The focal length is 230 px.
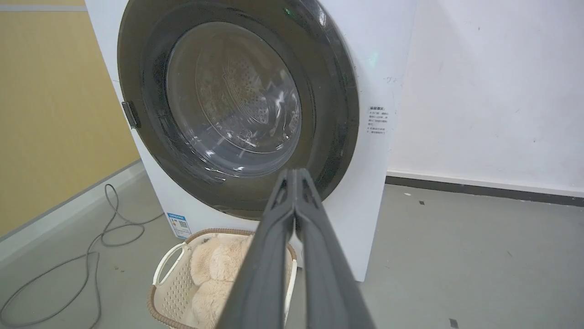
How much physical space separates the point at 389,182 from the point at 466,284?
18.03 inches

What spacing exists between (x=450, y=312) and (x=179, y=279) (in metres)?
0.672

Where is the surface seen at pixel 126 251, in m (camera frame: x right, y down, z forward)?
(-0.566, 0.299, 0.754)

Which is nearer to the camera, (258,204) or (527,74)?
(258,204)

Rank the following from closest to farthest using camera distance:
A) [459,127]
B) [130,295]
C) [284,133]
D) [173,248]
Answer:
[284,133] < [173,248] < [130,295] < [459,127]

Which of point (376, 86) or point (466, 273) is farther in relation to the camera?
point (466, 273)

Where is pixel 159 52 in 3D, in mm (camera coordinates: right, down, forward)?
(-248, -211, 416)

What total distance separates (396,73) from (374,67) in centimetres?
3.3

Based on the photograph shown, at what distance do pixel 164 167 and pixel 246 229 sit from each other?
26.0 centimetres

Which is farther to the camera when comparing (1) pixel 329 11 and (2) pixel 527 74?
(2) pixel 527 74

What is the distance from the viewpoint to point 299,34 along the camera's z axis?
310 millimetres

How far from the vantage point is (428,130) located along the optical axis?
0.821 meters

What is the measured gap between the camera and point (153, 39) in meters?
0.395

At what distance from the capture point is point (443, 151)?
2.770 feet

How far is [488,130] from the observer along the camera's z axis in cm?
76.3

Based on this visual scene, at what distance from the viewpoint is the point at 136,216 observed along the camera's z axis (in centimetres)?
91.0

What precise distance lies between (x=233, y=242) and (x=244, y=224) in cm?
5.8

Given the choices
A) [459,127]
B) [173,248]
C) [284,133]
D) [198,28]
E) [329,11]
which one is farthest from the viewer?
[459,127]

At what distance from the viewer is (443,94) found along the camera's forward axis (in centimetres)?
74.8

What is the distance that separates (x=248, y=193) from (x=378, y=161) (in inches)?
10.88

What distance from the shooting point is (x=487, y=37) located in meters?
0.635

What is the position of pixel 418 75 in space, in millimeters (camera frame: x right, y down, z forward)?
(429, -298, 741)

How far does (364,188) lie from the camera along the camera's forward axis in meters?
0.441
